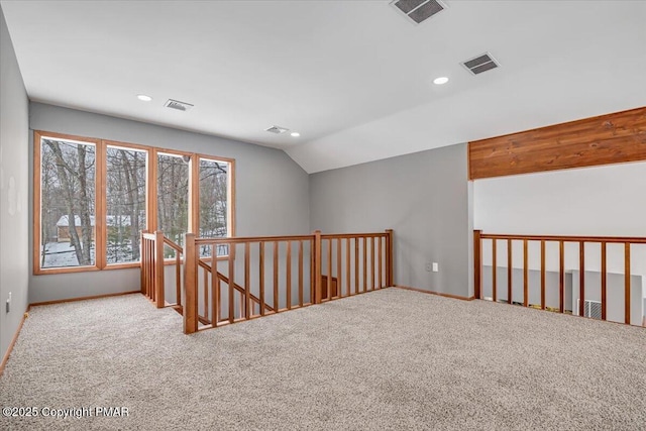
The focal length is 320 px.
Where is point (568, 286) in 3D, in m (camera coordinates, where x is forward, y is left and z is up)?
(7.70, -5.98, -1.72)

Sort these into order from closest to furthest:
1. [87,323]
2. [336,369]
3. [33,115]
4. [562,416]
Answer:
[562,416] → [336,369] → [87,323] → [33,115]

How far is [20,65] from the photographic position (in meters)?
2.86

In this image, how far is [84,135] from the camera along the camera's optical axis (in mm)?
4066

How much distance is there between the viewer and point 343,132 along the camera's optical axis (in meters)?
4.94

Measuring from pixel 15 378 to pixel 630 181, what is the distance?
779cm

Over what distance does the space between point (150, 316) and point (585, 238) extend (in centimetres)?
475

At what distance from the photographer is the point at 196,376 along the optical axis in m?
2.06

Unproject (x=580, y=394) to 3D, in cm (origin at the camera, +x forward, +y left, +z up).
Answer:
(185, -151, -105)

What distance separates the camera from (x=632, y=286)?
6.64m

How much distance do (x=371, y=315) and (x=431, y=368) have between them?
4.16 feet

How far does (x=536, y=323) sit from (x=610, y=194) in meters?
3.94

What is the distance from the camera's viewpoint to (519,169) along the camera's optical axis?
383 cm

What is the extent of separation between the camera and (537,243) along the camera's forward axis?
6828mm

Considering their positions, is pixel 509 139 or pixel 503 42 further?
pixel 509 139

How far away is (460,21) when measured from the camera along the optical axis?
2201 mm

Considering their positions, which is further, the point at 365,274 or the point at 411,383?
the point at 365,274

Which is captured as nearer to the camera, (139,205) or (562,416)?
(562,416)

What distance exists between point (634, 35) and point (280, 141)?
173 inches

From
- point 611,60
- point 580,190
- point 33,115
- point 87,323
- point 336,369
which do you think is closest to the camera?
point 336,369

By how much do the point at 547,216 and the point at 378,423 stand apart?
6.36m

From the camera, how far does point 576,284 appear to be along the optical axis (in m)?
7.55

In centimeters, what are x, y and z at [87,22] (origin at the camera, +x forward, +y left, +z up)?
(225, 167, 137)
